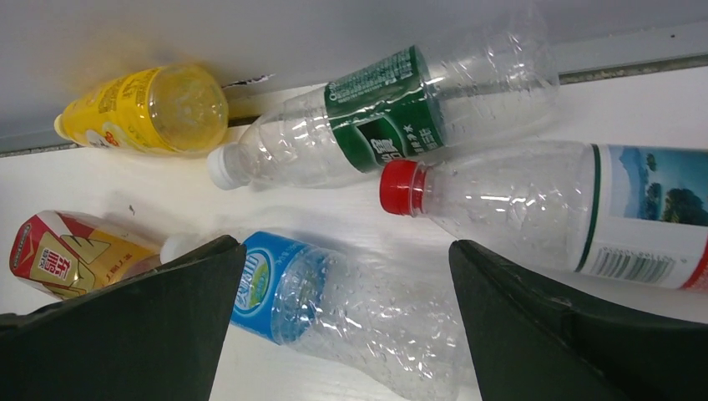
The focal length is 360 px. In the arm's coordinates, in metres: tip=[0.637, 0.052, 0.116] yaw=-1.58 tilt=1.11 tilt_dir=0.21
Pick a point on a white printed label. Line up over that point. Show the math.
White printed label: at (647, 238)
Going straight down, the gripper lands at: (404, 252)
Gap right in the picture ≈ 0.114 m
Gap up in the picture ≈ 0.002 m
Picture right, in the arm's axes = (cos(yaw), sin(yaw)) = (cos(-1.58), sin(-1.58)) = (-0.009, -1.000)
Picture up, in the arm's axes = (-sin(yaw), cos(yaw)) = (1.000, -0.009)
Move = gap right × picture right + gap up × picture up = 0.114 × (-0.009, -1.000) + 0.002 × (1.000, -0.009) = (0.001, -0.114) m
Goal = tip + move = (0.637, 0.052) + (0.001, -0.114) = (0.638, -0.062) m
Distance to move = √(0.001² + (-0.114)²) = 0.114 m
Lined up before moving (within 0.02 m)? 0.114 ≥ 0.02, so no
